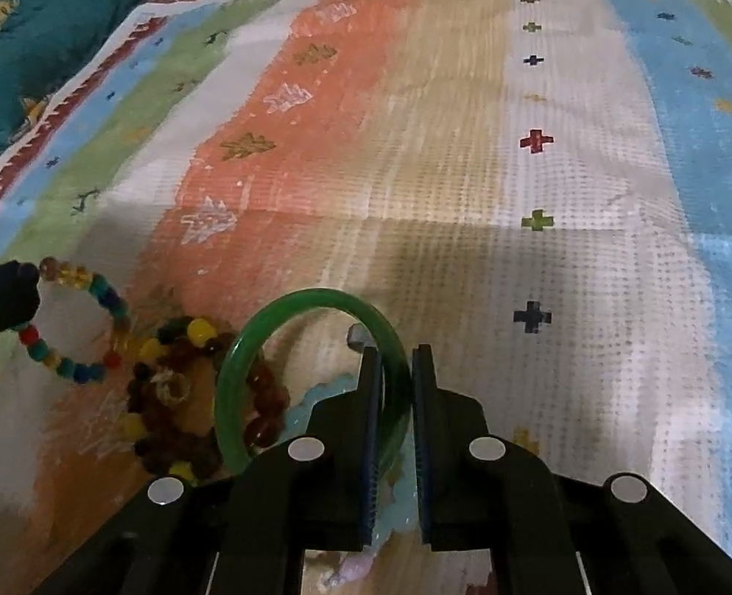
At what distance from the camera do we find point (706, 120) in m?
0.221

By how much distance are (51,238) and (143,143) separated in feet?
0.370

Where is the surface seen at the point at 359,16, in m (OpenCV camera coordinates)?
(-0.011, -0.274, 0.384)

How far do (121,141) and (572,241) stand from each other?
0.377 meters

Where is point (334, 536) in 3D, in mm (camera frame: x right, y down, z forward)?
(-6, 41, 69)

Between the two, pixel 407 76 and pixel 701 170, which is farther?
pixel 407 76

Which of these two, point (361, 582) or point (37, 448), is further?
point (37, 448)

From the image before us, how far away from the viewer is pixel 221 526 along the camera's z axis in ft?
0.227

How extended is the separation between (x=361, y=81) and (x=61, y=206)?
0.910 ft

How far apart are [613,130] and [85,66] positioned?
71.5cm

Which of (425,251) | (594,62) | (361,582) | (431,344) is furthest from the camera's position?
(594,62)

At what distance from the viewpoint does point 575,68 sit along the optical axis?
0.276m

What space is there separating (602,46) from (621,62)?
2.9 centimetres

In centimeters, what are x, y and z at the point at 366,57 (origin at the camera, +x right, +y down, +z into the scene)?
(-0.2, -19.7, 33.7)

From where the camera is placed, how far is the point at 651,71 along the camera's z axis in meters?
0.259

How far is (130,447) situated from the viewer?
0.192 m

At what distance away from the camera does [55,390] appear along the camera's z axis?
21.6cm

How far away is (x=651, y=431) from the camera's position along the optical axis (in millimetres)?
144

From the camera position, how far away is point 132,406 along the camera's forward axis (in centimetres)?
20.3

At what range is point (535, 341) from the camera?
0.587 feet

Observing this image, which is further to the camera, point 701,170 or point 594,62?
point 594,62

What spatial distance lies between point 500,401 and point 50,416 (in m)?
0.238

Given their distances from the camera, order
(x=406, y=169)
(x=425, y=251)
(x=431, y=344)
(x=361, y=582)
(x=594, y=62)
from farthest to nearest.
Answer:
(x=594, y=62) → (x=406, y=169) → (x=425, y=251) → (x=431, y=344) → (x=361, y=582)
